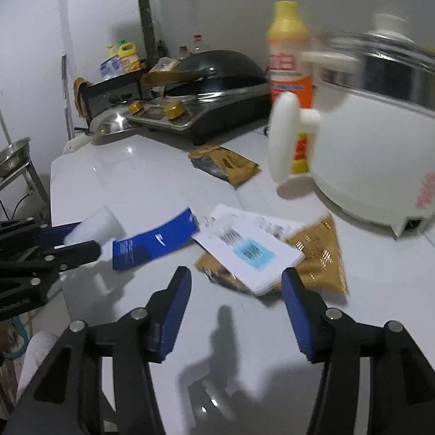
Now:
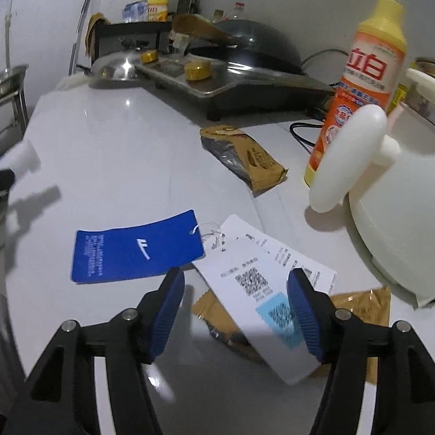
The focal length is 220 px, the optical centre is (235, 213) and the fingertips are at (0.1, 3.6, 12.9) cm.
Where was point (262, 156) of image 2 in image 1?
[236, 159]
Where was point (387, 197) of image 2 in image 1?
[323, 154]
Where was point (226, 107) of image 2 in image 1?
[206, 131]
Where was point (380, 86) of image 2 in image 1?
[297, 74]
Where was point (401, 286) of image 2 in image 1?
[375, 222]
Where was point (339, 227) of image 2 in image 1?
[307, 193]
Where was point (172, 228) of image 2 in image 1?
[177, 223]
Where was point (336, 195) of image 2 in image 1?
[283, 169]
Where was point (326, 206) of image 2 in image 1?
[281, 177]
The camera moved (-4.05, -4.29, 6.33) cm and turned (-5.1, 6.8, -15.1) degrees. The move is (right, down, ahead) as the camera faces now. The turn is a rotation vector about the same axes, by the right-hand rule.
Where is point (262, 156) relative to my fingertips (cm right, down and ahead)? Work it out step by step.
Match in image 1: (236, 159)
Lens distortion: small
With the camera's turn undone = (236, 159) rotated by (5.1, -6.8, 15.1) degrees = (227, 136)
Parallax in x = 227 − 262 = -35 px
Pixels from centre = 227 − 235 = -8 px
Depth = (focal length × move right − pixels from centre × move ahead) ÷ parallax = (220 × (-4.05) − (-8) × 6.33) ÷ (-35) = (-891 − (-50.64)) ÷ (-35) = -840.36 ÷ (-35) = 24.0 cm
Right of the camera ≈ 3.0 cm
Down from the camera ≈ -6.4 cm
From the fingertips = (right, down, depth) − fingertips = (3.0, -6.4, 24.0) − (0.1, 3.6, 12.9) = (2.9, -10.0, 11.1) cm
Is that point where the fingertips would close? no
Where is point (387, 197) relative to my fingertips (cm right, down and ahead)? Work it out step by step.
Match in image 1: (323, 154)
Lens distortion: too large to triangulate
Depth ≈ 14.0 cm
Right of the camera ≈ 11.8 cm
Down from the camera ≈ -1.3 cm
From the fingertips = (right, down, depth) − fingertips = (11.8, -1.3, 14.0) − (0.1, 3.6, 12.9) = (11.7, -4.9, 1.1) cm
Is that point where the fingertips would close? no
